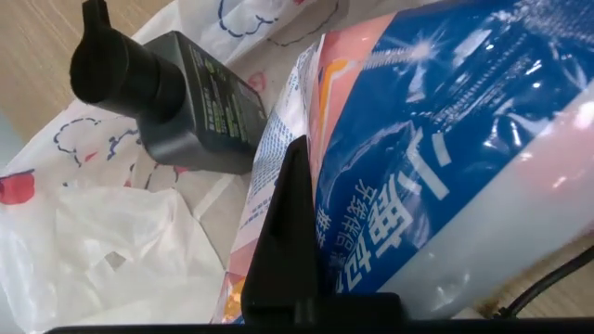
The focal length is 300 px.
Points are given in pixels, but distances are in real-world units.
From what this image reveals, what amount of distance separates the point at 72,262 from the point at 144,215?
51 mm

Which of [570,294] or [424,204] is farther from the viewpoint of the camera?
[570,294]

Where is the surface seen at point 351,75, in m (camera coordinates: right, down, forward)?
(0.013, -0.022, 0.073)

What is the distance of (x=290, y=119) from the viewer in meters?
0.12

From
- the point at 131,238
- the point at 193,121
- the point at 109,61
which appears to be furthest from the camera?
the point at 131,238

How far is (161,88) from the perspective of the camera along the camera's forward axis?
0.440 ft

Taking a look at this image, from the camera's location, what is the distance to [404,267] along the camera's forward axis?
0.210 ft

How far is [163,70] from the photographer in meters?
0.13

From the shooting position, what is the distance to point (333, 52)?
0.08 m

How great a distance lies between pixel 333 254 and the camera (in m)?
0.08

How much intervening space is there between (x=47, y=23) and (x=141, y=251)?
0.956ft

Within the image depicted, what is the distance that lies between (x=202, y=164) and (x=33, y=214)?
4.54 inches

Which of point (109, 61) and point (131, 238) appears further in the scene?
point (131, 238)

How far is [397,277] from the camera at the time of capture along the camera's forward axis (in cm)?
6.5

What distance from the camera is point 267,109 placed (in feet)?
0.76

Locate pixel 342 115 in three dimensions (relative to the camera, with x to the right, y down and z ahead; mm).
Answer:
(11, -12, 74)

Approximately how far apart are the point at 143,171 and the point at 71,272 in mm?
91
